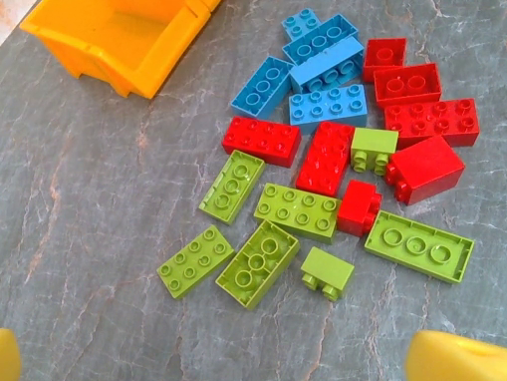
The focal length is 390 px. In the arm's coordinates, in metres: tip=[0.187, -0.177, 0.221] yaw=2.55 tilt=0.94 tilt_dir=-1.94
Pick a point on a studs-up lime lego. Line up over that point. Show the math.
Studs-up lime lego: at (205, 253)
Going straight down, the gripper lands at: (304, 378)
Error right in the picture ≈ -0.070 m
Error up in the picture ≈ 0.097 m
Picture right, in the arm's axes = (cos(yaw), sin(yaw)) = (cos(2.55), sin(2.55)) = (-0.830, 0.558)
Picture up, in the arm's axes = (-sin(yaw), cos(yaw)) = (-0.558, -0.830)
Move = error right * picture right + error up * picture up = -0.070 * (-0.830, 0.558) + 0.097 * (-0.558, -0.830) = (0.004, -0.120) m
Target = tip + move = (0.187, -0.177) + (0.004, -0.120) = (0.191, -0.297) m
Length of the move = sqrt(0.004^2 + (-0.120)^2) = 0.120 m
Already lined up (within 0.02 m)? 0.120 >= 0.02, so no
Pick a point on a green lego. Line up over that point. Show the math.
Green lego: at (415, 245)
Going straight down, the gripper lands at: (304, 378)
Error right in the picture ≈ 0.090 m
Error up in the picture ≈ 0.085 m
Picture right, in the arm's axes = (cos(yaw), sin(yaw)) = (cos(2.55), sin(2.55)) = (-0.830, 0.558)
Picture up, in the arm's axes = (-sin(yaw), cos(yaw)) = (-0.558, -0.830)
Move = error right * picture right + error up * picture up = 0.090 * (-0.830, 0.558) + 0.085 * (-0.558, -0.830) = (-0.122, -0.020) m
Target = tip + move = (0.187, -0.177) + (-0.122, -0.020) = (0.065, -0.197) m
Length of the move = sqrt((-0.122)^2 + (-0.020)^2) = 0.124 m
Already lined up (within 0.02 m)? 0.124 >= 0.02, so no
